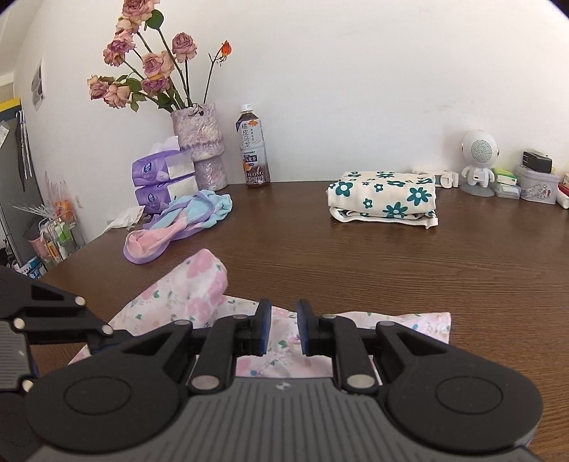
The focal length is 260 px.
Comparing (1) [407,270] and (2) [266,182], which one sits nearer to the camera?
(1) [407,270]

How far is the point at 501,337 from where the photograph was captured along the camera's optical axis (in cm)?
15.9

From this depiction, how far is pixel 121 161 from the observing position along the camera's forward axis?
3.164 feet

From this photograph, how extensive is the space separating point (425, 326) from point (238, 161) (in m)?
0.64

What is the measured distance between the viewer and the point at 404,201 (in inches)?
13.78

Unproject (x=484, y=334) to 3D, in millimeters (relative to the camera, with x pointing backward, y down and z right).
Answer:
(-167, 79, 169)

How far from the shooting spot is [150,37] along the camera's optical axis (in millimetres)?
591

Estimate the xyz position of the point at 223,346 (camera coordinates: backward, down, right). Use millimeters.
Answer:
(-75, 32, -19)

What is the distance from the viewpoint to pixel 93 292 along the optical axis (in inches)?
12.72

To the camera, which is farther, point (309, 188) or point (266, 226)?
point (309, 188)

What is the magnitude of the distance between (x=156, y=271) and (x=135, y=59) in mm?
771

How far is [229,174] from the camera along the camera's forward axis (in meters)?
0.73

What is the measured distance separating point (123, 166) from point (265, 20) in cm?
84.3

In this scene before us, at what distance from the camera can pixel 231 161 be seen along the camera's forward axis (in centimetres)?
70.9

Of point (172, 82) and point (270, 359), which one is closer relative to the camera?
point (270, 359)

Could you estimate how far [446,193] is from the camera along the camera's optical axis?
17.83 inches

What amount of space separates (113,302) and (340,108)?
57.6 centimetres
